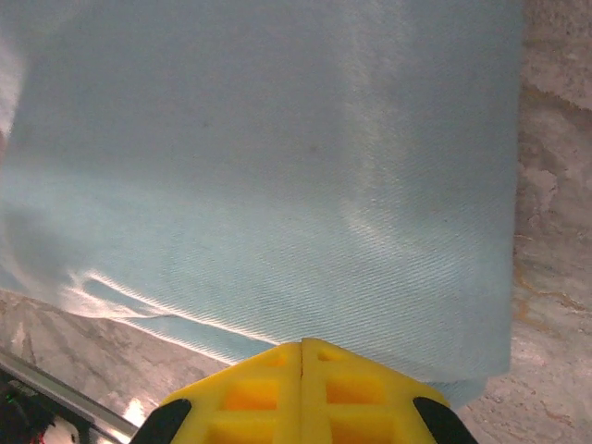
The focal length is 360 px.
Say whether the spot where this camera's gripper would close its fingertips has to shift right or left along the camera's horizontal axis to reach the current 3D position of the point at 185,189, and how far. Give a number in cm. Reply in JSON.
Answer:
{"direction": "left", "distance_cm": 6.7}

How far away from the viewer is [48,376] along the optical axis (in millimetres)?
365

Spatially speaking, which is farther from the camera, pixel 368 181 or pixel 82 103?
pixel 82 103

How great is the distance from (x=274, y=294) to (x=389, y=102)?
108mm

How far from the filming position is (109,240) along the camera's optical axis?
234mm

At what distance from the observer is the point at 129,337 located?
0.292 metres

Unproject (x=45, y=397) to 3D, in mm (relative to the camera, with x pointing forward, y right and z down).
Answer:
(372, -262, 182)

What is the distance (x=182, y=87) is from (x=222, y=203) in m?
0.077

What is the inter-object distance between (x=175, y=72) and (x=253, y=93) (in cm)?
5.9

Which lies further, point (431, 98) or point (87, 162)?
point (87, 162)

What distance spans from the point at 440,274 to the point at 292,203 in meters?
0.078

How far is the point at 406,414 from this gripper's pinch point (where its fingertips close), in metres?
0.039

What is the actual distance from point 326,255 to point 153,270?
10.9 cm

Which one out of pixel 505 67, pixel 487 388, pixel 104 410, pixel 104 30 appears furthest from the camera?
pixel 104 410

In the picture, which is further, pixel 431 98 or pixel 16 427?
pixel 16 427

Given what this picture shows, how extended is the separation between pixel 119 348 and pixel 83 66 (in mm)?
221

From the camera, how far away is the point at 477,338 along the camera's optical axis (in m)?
0.155

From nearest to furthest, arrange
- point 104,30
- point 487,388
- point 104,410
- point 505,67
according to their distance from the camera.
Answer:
point 505,67 < point 487,388 < point 104,30 < point 104,410

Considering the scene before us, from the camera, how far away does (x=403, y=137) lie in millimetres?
159

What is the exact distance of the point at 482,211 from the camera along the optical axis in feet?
0.497

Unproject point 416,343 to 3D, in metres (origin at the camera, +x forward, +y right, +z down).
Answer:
(0.156, 0.052, 0.053)

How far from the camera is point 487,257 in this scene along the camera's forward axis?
152mm

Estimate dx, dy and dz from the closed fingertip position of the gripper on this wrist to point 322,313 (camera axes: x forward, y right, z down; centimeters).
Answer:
(7.9, 1.1, 0.8)

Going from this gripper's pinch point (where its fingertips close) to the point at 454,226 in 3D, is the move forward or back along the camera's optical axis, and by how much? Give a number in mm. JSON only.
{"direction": "forward", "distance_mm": 59}

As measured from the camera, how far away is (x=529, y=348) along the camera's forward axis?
0.162 metres

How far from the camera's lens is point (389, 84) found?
16.1 cm

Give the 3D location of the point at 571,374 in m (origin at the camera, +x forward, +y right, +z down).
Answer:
(0.157, 0.120, 0.066)
